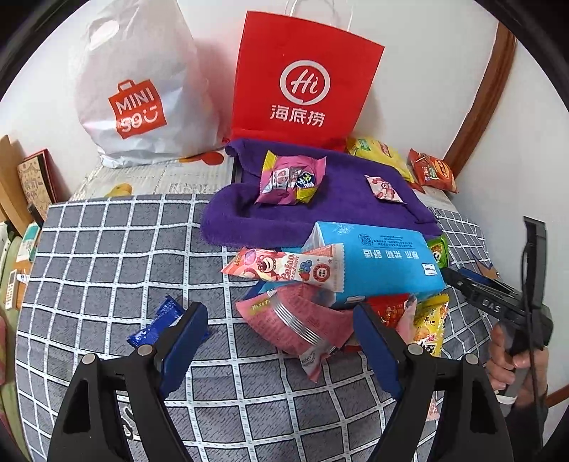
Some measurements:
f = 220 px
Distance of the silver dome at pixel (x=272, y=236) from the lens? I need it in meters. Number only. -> not in this picture
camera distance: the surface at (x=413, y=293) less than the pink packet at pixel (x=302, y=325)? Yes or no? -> no
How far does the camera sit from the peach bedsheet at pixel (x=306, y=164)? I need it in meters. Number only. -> not in this picture
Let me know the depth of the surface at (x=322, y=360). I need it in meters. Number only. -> 0.172
